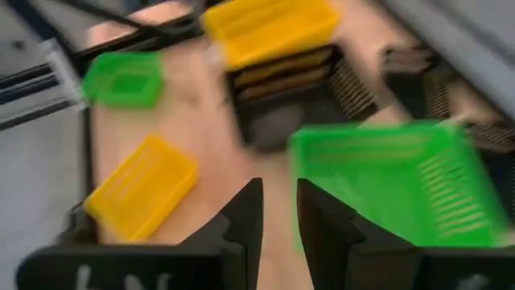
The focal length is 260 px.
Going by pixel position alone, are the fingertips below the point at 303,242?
no
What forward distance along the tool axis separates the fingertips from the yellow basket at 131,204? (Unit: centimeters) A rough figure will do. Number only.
30
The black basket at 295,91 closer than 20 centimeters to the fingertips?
no
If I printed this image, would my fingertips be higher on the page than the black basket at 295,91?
no
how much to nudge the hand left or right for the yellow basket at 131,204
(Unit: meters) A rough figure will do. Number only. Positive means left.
+0.24
